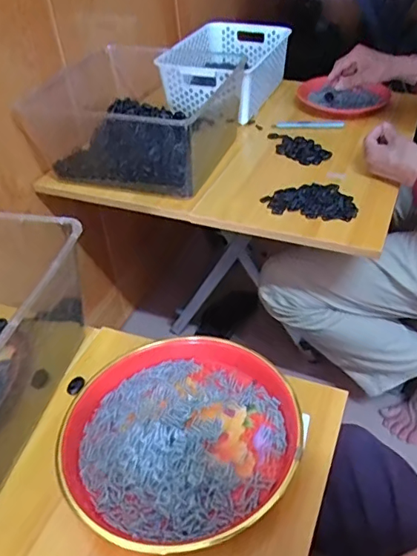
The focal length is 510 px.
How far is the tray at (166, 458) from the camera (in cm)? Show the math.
Endpoints: (57, 445), (304, 445)
Real size ≈ 23.5 cm
Apparent size = 304 − 57 = 247 px
Depth = focal length × real size ÷ apparent size = 510 × 23.5 ÷ 247 = 48.5 cm
